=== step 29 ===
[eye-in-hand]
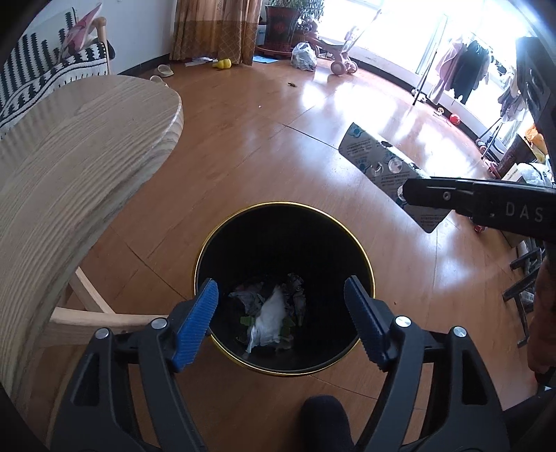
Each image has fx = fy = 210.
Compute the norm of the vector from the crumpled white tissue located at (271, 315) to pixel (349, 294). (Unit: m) Approximately 0.331 m
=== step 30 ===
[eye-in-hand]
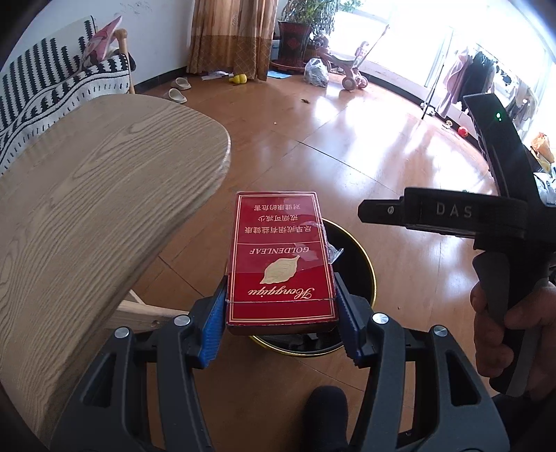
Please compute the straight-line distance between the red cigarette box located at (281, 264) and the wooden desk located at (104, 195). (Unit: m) Approximately 0.158 m
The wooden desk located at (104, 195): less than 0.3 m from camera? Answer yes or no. Yes
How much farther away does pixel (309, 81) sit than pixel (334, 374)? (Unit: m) Approximately 1.212 m
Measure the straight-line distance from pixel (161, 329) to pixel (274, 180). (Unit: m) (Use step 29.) Approximately 0.660 m
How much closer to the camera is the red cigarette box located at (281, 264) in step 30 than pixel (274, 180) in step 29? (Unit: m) 0.586 m
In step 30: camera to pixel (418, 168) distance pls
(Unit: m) Approximately 1.035 m
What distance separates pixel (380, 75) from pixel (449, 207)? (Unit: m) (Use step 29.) Approximately 3.046 m
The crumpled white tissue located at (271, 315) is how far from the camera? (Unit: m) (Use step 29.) Approximately 0.396 m
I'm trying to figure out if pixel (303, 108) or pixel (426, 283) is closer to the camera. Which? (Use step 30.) Pixel (426, 283)
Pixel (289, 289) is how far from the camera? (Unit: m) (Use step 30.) Approximately 0.102 m
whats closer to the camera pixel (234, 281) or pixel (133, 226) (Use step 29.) Pixel (234, 281)
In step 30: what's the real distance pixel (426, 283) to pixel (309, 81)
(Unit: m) Approximately 1.874 m
